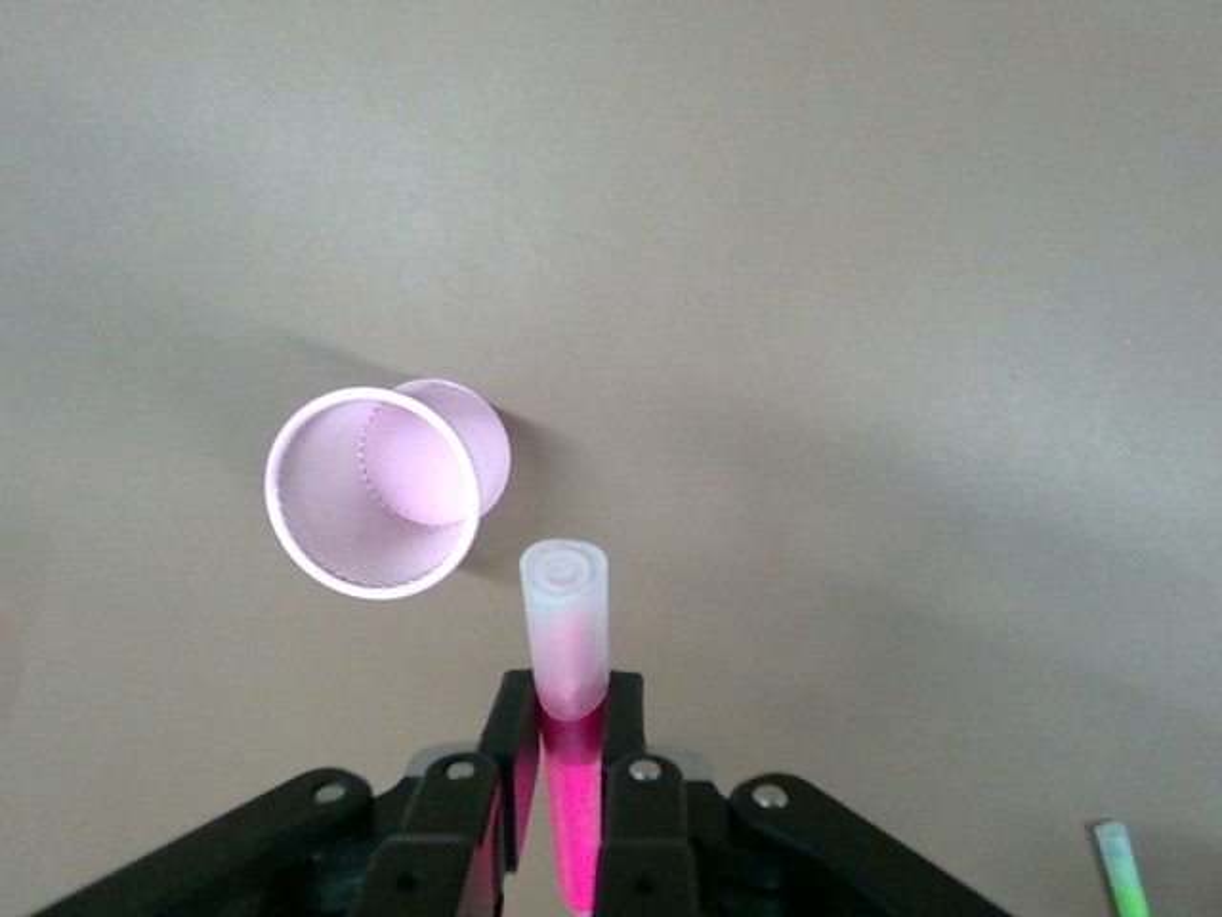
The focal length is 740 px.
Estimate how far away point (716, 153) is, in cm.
36.3
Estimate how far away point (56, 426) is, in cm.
40.4
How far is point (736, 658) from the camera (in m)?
0.415
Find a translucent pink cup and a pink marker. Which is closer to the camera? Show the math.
Translucent pink cup: at (384, 478), depth ≈ 39.7 cm
Pink marker: at (562, 572), depth ≈ 13.7 cm
Comparison: 13.7 < 39.7
Closer: pink marker
